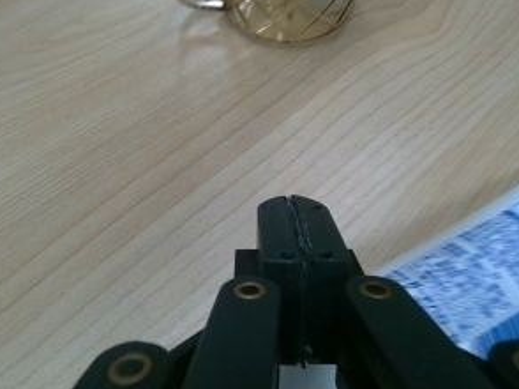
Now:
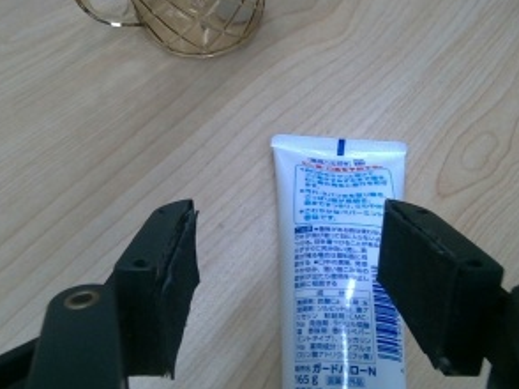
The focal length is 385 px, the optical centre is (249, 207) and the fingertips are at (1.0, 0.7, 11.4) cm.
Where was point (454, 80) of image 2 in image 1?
out of view
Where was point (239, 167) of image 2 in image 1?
[335, 159]
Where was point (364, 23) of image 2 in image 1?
[459, 22]
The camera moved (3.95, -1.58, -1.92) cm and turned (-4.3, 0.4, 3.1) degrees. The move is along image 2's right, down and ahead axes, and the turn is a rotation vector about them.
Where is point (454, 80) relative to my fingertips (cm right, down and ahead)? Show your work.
Same point in image 1: out of view, so can't triangulate
Estimated depth ≈ 19.6 cm
Right of the camera ≈ 10.6 cm
Down from the camera ≈ -6.5 cm
From the fingertips = (right, down, depth) - fingertips = (10.6, -6.5, 19.6) - (1.0, 0.7, 11.4) = (9.6, -7.2, 8.2) cm
If I closed now, would that point be between the fingertips? no
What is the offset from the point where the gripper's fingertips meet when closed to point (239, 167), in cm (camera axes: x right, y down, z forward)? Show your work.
Same point in image 1: (335, 159)
Lens distortion: small
Corrected for the turn = (335, 159) rotated by (4.3, -0.4, -3.1) degrees = (330, 125)
Disparity in x = 330 - 239 = 91 px
Pixels from centre = 330 - 249 = 81 px
Depth = (focal length * move right - pixels from centre * move ahead) / disparity = (385 * 3.95 - 81 * (-1.92)) / 91 = (1520.75 - (-155.52)) / 91 = 1676.27 / 91 = 18.4 cm
Right of the camera = (x - centre x) * depth / focal length = (239 - 249) * 18.4 / 385 = -0.5 cm
Down from the camera = (y - centre y) * depth / focal length = (167 - 207) * 18.4 / 385 = -1.9 cm
From the fingertips = (right, down, depth) - fingertips = (-0.5, -1.9, 18.4) - (1.0, 0.7, 11.4) = (-1.5, -2.6, 7.0) cm
If I closed now, would that point be between the fingertips? no
